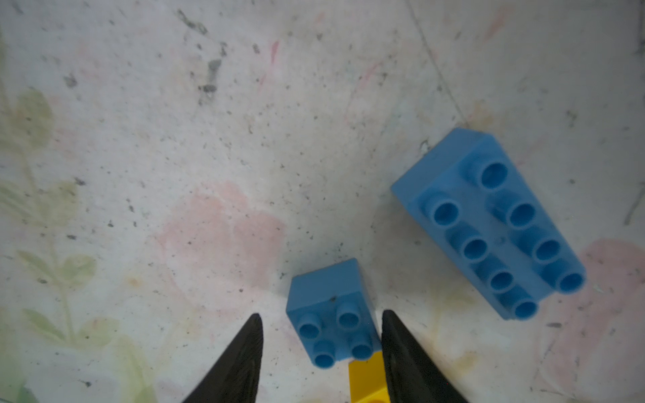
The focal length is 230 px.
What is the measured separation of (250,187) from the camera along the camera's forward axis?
0.094 metres

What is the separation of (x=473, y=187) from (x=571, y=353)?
0.123 m

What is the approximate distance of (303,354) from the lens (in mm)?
126

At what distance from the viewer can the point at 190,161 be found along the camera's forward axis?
0.091m

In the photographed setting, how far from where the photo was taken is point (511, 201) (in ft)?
0.234

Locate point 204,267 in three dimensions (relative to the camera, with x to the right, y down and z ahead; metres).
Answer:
(-0.055, 0.031, 0.108)

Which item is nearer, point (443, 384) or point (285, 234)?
point (443, 384)

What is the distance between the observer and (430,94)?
0.080 m

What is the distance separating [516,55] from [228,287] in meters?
0.144

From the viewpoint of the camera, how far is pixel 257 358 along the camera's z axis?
0.088 metres

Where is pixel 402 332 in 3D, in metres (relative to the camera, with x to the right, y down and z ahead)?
(0.030, 0.046, 0.082)

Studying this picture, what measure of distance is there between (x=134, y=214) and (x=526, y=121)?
16.2 centimetres

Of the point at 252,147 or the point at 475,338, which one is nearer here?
the point at 252,147

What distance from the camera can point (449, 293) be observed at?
0.109m

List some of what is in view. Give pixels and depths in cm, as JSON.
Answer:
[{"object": "long light blue brick", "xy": [489, 224], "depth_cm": 7.7}, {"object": "small light blue brick", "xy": [331, 314], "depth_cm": 8.9}]

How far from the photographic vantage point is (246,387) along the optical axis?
0.078 metres

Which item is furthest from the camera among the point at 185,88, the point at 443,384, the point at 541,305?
the point at 541,305

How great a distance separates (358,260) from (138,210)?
100 millimetres
